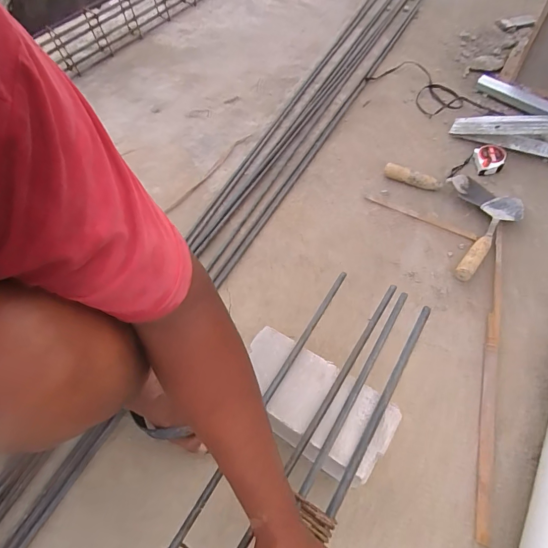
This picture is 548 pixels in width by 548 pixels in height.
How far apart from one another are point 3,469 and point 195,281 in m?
0.63

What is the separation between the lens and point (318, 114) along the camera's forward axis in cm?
111.2

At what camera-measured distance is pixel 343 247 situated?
825mm

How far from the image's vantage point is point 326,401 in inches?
17.60

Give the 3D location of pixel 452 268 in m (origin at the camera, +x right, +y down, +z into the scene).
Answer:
(0.382, -0.013, 0.787)

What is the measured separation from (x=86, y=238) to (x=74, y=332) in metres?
0.07

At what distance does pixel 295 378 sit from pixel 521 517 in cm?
40.6

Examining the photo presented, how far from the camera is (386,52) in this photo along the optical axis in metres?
1.28

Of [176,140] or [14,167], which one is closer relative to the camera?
[14,167]

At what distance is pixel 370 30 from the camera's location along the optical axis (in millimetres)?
1386

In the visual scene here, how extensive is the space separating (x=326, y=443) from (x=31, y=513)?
52.1 cm

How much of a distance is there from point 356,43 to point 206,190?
882 mm

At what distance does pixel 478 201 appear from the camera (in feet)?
2.79

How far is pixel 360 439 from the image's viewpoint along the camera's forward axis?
43.2 cm

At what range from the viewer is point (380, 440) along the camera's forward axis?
1.410 feet

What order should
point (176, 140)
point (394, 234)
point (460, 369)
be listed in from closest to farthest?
point (460, 369)
point (394, 234)
point (176, 140)

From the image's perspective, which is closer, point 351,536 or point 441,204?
point 351,536

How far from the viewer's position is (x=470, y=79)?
1117 mm

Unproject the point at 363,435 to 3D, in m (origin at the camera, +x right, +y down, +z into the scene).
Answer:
(0.106, 0.191, 0.434)

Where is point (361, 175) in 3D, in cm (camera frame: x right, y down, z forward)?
(23.1, -25.8, 96.7)

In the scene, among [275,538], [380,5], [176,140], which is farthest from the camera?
[380,5]

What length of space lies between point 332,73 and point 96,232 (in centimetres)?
126.1
